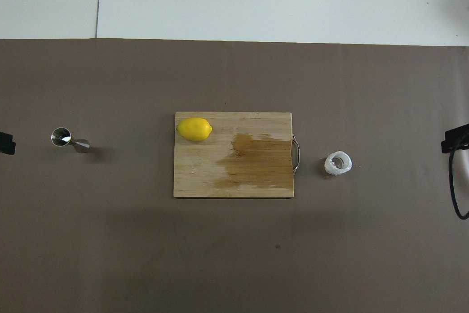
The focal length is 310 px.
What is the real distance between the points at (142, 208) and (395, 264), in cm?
72.0
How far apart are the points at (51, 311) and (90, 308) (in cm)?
10.0
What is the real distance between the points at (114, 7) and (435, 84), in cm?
100.1
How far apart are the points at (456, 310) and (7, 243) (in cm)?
123.0
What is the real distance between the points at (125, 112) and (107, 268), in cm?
43.8
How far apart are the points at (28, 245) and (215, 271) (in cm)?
51.5
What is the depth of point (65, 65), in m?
0.92
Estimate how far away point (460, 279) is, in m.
0.85
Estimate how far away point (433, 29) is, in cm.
94.2
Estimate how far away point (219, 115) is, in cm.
88.2
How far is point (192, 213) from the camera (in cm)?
85.8
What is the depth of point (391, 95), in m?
0.91
